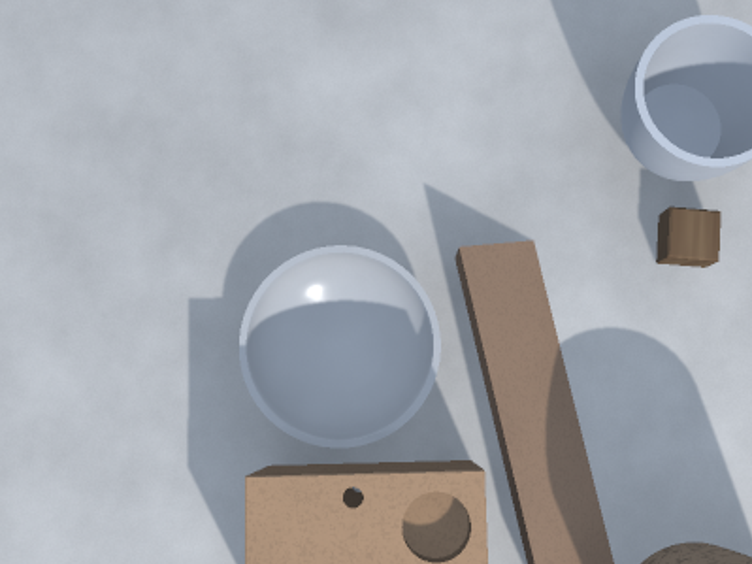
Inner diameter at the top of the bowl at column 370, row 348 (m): 0.084 m
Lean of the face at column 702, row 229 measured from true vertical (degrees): 90°
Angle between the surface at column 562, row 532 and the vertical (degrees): 47°
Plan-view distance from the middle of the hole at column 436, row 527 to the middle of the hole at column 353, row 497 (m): 0.034 m
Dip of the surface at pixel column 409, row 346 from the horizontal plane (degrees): 31°
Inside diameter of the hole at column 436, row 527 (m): 0.027 m
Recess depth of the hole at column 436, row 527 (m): 0.013 m
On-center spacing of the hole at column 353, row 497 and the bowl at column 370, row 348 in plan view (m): 0.063 m
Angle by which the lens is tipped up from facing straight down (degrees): 7°
